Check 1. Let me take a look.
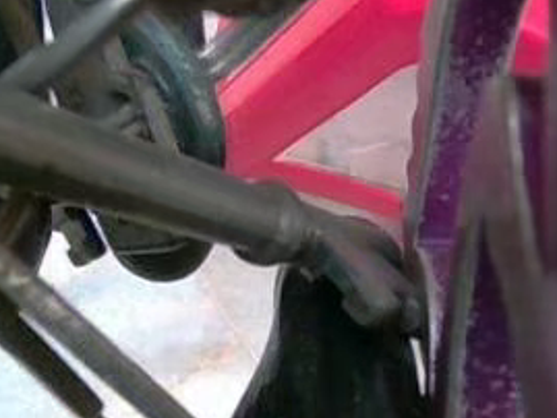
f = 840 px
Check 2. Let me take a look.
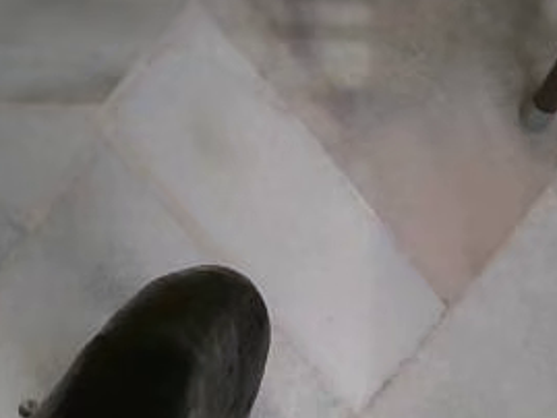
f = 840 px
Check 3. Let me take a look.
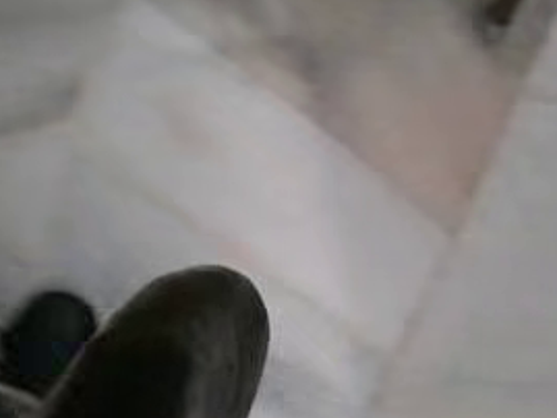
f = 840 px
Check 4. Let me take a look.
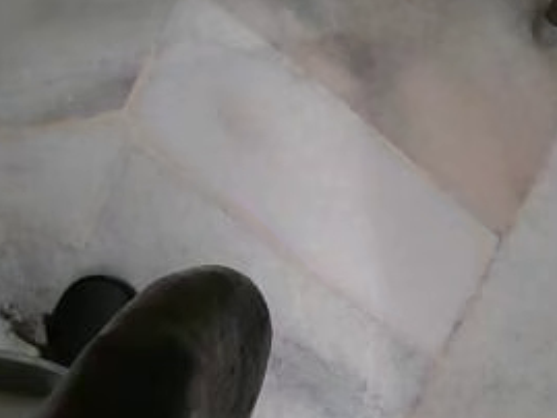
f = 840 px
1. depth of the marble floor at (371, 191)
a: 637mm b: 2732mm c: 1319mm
a
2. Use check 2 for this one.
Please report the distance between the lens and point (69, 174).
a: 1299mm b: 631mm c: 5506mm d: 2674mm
b
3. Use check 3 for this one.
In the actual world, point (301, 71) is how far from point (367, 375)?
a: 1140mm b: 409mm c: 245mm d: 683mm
c
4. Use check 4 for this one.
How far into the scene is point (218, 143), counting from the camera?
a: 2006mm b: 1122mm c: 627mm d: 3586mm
c
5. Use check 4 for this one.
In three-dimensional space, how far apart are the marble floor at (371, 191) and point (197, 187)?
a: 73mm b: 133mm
b
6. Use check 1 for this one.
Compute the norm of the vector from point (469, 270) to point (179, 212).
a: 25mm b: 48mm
a
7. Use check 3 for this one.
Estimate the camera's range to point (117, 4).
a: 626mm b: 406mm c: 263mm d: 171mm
a
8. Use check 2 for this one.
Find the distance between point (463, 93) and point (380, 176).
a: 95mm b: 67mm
a
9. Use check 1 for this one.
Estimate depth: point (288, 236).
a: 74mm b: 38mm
a
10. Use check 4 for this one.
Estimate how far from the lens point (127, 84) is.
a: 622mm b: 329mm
a
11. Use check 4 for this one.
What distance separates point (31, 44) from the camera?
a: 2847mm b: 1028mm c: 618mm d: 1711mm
c
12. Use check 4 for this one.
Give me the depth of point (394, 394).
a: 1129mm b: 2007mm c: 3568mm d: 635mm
d
